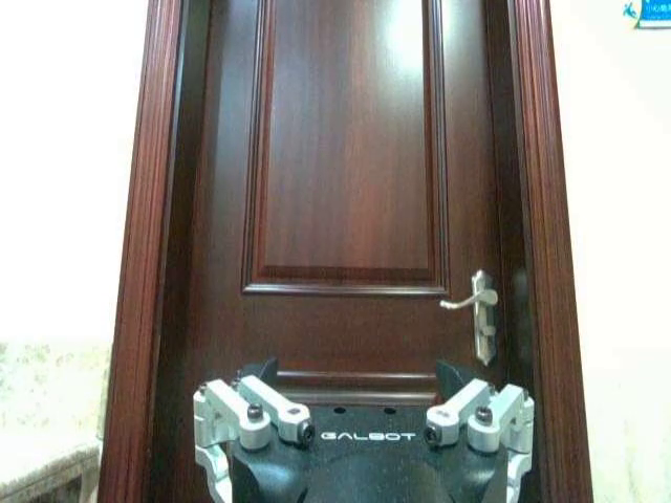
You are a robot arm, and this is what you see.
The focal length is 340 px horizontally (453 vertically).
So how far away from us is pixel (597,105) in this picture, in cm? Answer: around 67 cm
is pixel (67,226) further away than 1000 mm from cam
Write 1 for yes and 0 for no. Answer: 0
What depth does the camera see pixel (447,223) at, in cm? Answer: around 74 cm
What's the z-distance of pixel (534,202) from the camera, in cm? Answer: around 64 cm
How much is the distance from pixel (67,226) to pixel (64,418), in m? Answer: around 0.26 m
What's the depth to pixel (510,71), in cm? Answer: around 71 cm
